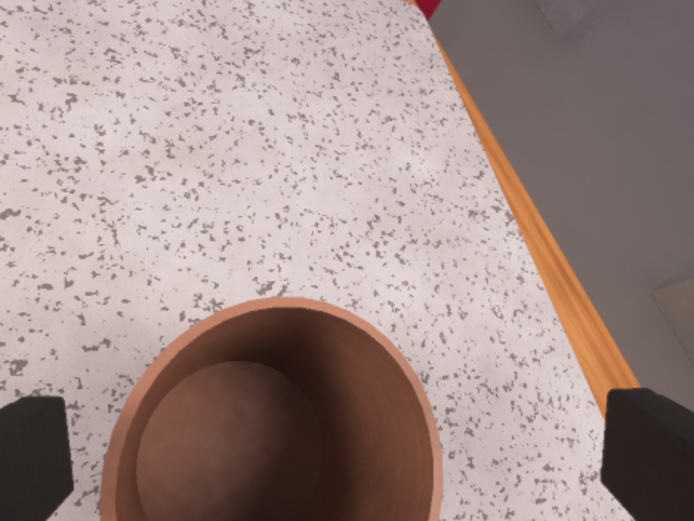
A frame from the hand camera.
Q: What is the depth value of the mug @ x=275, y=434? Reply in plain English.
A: Approximately 20.4 cm.
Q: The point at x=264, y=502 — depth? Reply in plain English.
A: Maybe 19.2 cm.
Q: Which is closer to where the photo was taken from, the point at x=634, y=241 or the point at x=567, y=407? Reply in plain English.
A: The point at x=567, y=407, it seems.
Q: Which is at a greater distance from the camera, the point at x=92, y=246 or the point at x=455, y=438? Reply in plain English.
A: The point at x=455, y=438 is deeper.
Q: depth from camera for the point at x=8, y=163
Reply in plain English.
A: 20.6 cm from the camera.
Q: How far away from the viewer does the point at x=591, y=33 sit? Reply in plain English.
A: 222.2 cm.
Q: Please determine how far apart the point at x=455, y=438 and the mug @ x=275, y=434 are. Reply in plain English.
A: Straight line: 10.0 cm.
